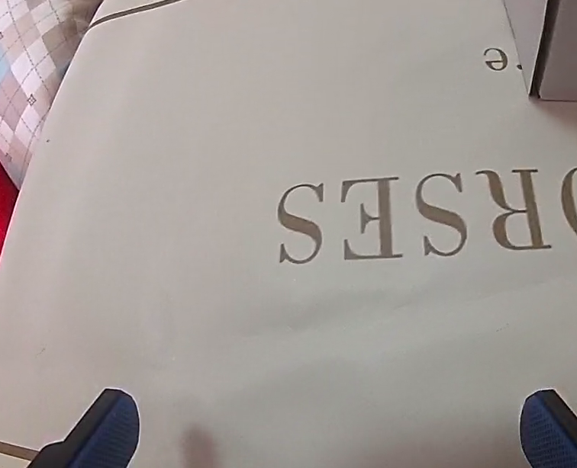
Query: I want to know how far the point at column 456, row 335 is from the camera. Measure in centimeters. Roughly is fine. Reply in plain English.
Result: The distance from the camera to the point at column 456, row 335 is 13 centimeters.
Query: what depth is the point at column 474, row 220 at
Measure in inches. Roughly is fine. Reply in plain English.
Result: The z-distance from the camera to the point at column 474, row 220 is 6 inches.
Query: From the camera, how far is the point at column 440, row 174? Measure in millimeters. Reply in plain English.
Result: The estimated depth of the point at column 440, row 174 from the camera is 150 millimeters.
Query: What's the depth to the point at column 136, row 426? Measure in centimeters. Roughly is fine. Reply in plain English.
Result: The depth of the point at column 136, row 426 is 11 centimeters.
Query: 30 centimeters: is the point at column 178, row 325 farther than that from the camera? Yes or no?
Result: No.
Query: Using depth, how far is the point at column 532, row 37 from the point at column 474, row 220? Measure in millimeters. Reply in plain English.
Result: Between the point at column 532, row 37 and the point at column 474, row 220, the distance is 67 millimeters.
